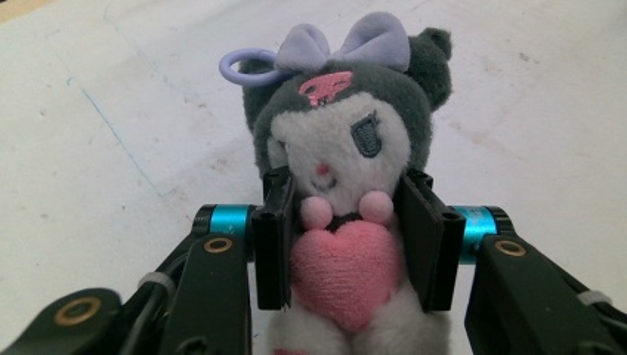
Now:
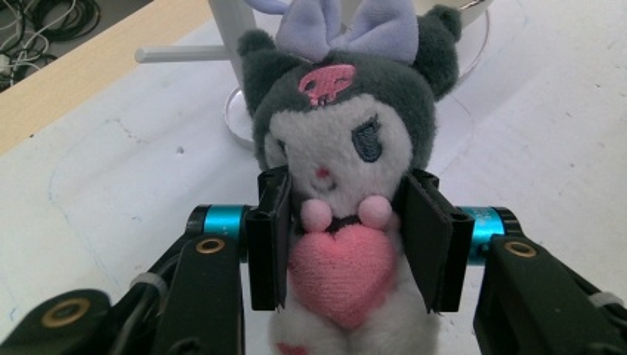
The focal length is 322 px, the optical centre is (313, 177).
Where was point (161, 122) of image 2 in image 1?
out of view
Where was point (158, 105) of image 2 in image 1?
out of view
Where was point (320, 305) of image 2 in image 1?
moved
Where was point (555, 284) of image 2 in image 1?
on the gripper
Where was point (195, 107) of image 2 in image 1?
out of view
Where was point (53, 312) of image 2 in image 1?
on the gripper
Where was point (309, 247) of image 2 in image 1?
moved
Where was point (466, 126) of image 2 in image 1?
out of view
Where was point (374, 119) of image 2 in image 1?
moved
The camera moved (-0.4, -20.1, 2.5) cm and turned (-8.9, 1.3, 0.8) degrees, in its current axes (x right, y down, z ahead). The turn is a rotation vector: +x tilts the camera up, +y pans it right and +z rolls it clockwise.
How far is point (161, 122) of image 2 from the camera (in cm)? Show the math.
Match in image 1: out of view, so can't triangulate
Depth ≈ 25.6 cm
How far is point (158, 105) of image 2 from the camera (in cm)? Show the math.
Match in image 1: out of view, so can't triangulate
Depth ≈ 26.2 cm
